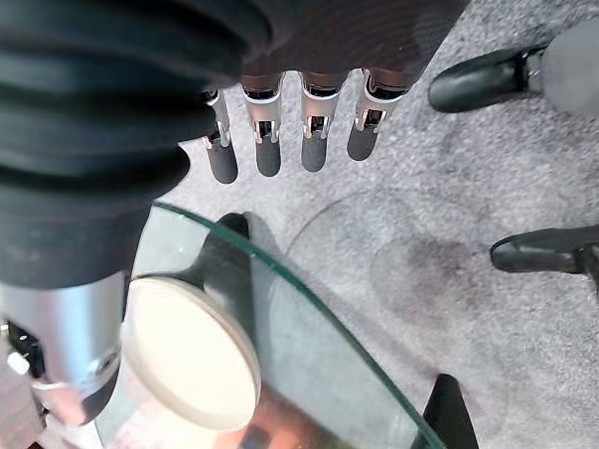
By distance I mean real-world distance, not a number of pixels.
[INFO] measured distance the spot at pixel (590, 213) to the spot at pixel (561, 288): 5.6 in
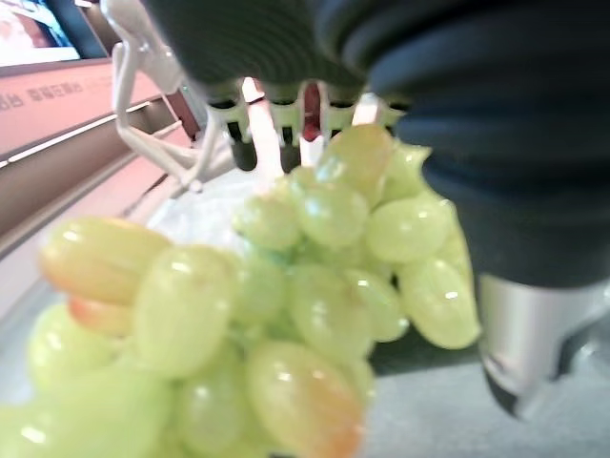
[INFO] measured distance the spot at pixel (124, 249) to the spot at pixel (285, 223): 2.1 in
